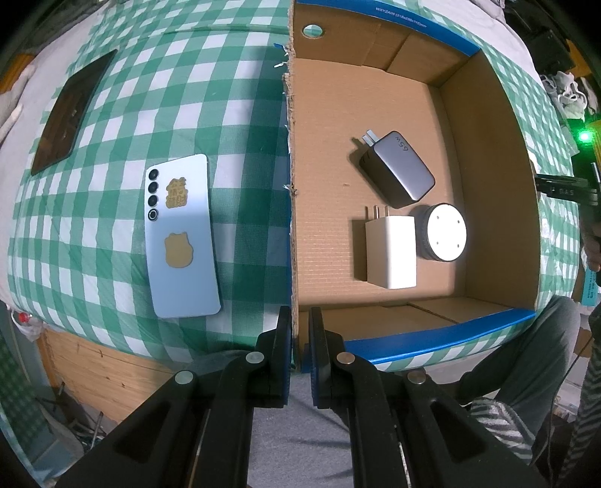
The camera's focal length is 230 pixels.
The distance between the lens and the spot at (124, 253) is twenty centimetres.
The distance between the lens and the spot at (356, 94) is twenty-two centimetres.
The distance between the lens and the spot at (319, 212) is twenty-two centimetres.
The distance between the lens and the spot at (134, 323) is twenty centimetres.
